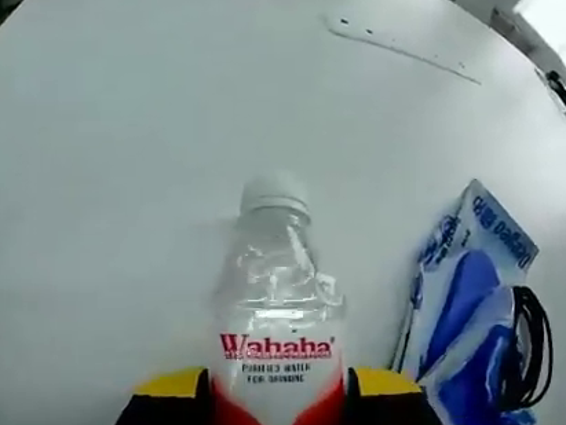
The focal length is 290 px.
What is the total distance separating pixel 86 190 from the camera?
141mm

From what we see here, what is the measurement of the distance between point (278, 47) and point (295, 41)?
0.079 feet

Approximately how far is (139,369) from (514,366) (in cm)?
23.3

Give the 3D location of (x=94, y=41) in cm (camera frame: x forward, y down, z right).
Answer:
(19.5, -16.7, -17.4)

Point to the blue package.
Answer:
(470,314)

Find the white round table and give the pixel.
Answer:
(174, 94)

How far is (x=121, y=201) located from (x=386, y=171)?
0.18 meters

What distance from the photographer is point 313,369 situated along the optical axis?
0.08 m

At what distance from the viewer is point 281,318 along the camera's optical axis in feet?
0.28

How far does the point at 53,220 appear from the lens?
0.13m

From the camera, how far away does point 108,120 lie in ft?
0.54

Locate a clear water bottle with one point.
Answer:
[273, 314]

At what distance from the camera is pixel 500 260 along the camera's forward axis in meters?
0.19

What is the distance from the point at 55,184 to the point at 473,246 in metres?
0.29

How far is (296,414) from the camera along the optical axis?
0.07 meters

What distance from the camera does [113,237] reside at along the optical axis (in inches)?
5.34

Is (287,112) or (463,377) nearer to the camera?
(463,377)

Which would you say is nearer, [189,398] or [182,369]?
[189,398]

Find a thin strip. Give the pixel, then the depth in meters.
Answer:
[401,48], 0.313 meters

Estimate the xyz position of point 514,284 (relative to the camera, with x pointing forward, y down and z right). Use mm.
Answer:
(189, 56, 204)
